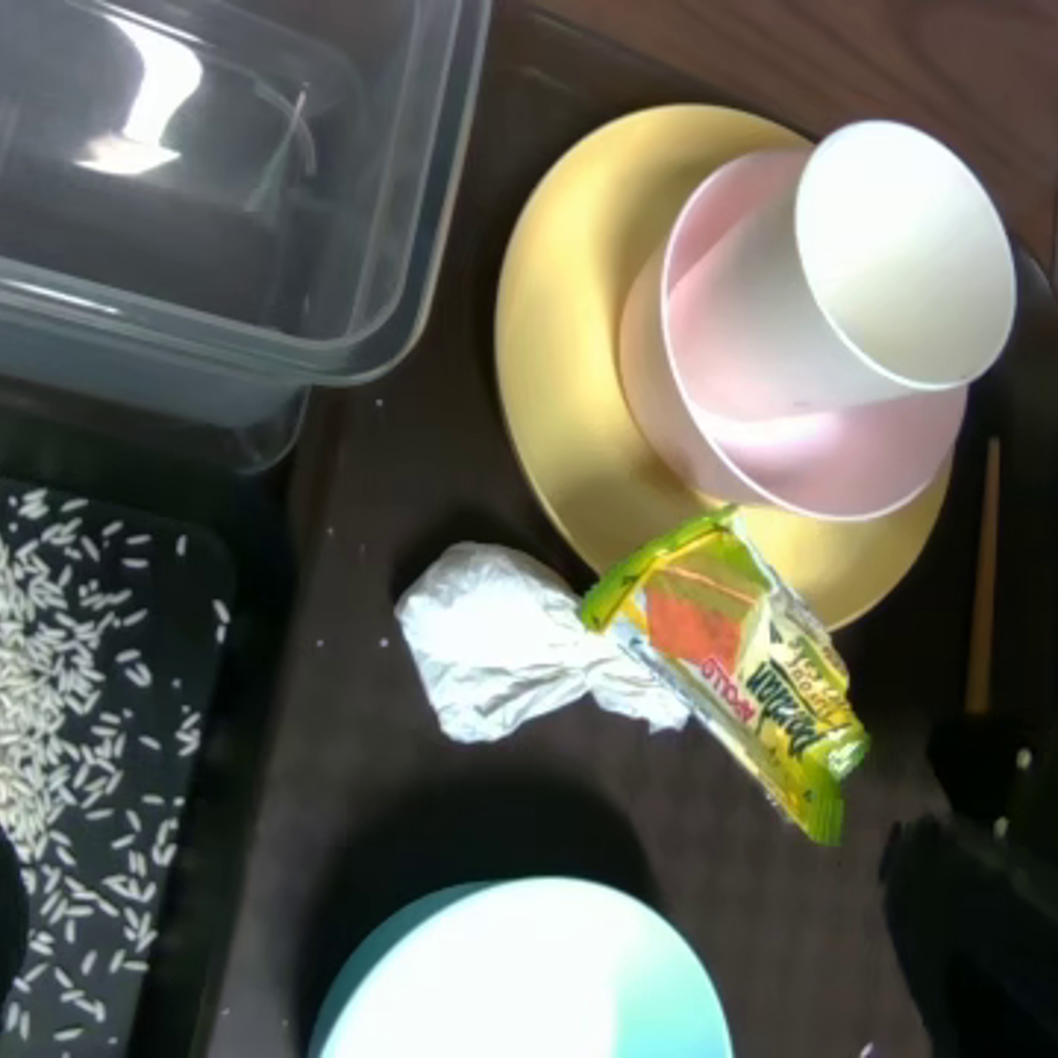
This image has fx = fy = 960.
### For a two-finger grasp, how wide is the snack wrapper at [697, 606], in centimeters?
Around 4.8 cm.

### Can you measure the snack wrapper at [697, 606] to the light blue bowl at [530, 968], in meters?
Around 0.115 m.

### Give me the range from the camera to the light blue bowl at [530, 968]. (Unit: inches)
Around 10.8 in.

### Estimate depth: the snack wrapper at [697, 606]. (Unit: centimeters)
Around 27.9 cm.

